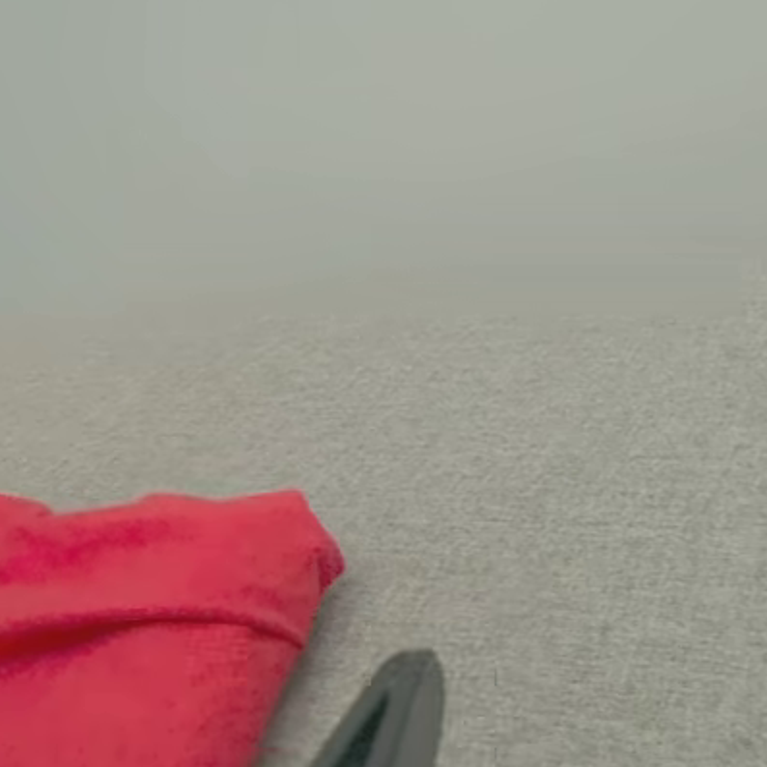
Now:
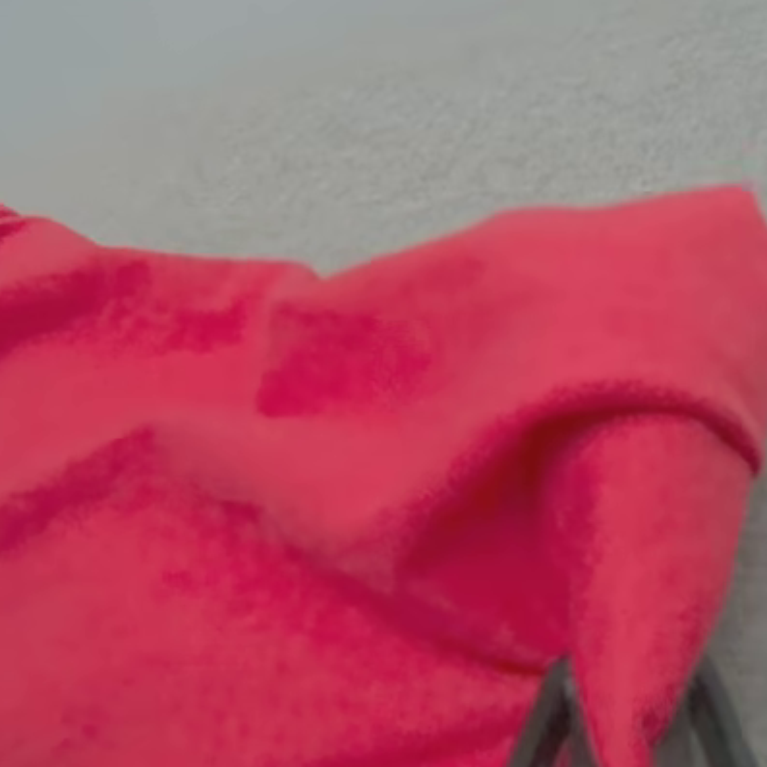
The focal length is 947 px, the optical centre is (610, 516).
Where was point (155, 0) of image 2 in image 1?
[107, 222]
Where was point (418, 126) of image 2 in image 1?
[344, 383]
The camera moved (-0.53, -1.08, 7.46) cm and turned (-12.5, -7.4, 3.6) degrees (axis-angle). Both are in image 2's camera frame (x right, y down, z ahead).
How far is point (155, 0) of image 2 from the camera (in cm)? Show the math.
Same point in image 1: (107, 222)
Lens distortion: too large to triangulate
Depth ≈ 67.2 cm
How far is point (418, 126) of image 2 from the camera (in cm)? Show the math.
Same point in image 1: (344, 383)
Lens distortion: small
Corrected for the turn = (344, 383) rotated by (12.5, 7.4, -3.6) degrees = (447, 183)
Disparity in y = 183 - 126 = 57 px
Pixels from centre = 183 - 516 = -333 px
Depth = (focal length × move down - pixels from centre × move ahead) / disparity = (947 × (-1.08) - (-333) × 7.46) / 57 = (-1022.76 - (-2484.18)) / 57 = 1461.42 / 57 = 25.6 cm
